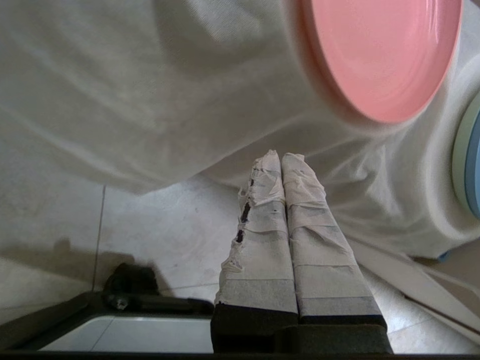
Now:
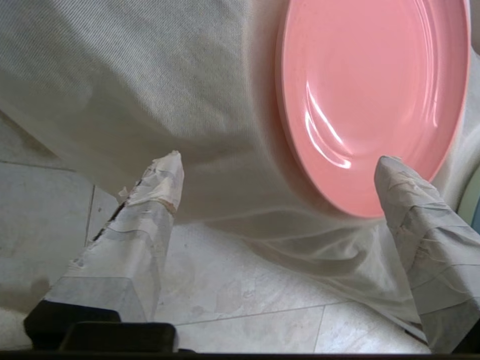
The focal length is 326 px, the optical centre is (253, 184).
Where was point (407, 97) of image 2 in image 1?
[409, 22]
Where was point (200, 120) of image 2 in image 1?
[238, 26]
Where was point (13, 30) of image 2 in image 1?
out of view
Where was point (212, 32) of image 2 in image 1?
out of view
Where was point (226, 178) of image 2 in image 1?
[257, 85]
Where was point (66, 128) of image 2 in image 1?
[124, 35]
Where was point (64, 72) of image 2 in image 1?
out of view
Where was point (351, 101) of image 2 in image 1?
[361, 19]
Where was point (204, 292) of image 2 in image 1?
[214, 255]
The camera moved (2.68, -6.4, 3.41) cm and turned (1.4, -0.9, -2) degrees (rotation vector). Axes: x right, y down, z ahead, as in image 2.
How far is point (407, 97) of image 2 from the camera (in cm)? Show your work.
In image 1: (409, 22)
Lens distortion: small
Corrected for the turn = (409, 22) rotated by (-1.4, 0.9, 2) degrees = (419, 36)
Disparity in y = 36 - 97 = -61 px
Pixels from centre = 36 - 184 = -148 px
Depth = (focal length * move down - pixels from centre * move ahead) / disparity = (326 * (-6.4) - (-148) * 3.41) / (-61) = (-2086.4 - (-504.68)) / (-61) = -1581.72 / (-61) = 25.9 cm
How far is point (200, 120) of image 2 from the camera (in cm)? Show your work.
In image 1: (238, 26)
Lens distortion: small
Corrected for the turn = (238, 26) rotated by (-1.4, 0.9, 2) degrees = (249, 35)
Disparity in y = 35 - 120 = -85 px
Pixels from centre = 35 - 184 = -149 px
Depth = (focal length * move down - pixels from centre * move ahead) / disparity = (326 * (-6.4) - (-149) * 3.41) / (-85) = (-2086.4 - (-508.09)) / (-85) = -1578.31 / (-85) = 18.6 cm
